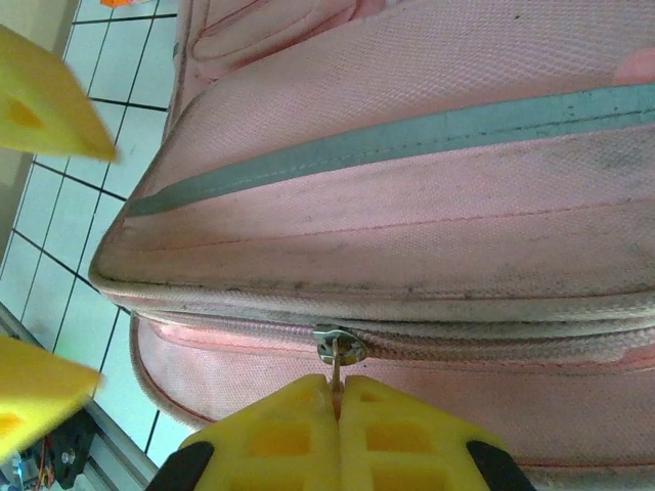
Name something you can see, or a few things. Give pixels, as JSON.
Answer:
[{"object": "backpack", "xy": [430, 226]}]

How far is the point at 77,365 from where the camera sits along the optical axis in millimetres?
105

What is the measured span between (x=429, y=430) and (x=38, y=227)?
0.608m

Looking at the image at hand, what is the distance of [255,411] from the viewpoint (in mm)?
74

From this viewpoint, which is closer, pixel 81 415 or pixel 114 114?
pixel 81 415

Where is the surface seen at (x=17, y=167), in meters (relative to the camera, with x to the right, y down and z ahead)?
(-0.480, -0.128, 0.621)

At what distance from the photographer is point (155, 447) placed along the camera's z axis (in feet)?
1.123

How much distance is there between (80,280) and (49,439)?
0.538 ft

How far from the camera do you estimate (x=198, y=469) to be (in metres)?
0.057

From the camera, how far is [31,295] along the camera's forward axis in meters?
0.510

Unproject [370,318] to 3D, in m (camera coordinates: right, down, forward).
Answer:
(0.010, 0.016, 0.093)

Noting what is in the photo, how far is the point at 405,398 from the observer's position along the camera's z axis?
7.7 cm

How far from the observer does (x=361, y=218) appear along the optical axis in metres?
0.116

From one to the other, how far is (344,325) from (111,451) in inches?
15.12

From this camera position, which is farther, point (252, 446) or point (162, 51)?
point (162, 51)

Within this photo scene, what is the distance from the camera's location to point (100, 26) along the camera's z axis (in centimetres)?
50.8

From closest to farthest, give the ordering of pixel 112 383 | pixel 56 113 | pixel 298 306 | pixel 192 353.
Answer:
pixel 56 113 → pixel 298 306 → pixel 192 353 → pixel 112 383

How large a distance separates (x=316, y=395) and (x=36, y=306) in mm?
551
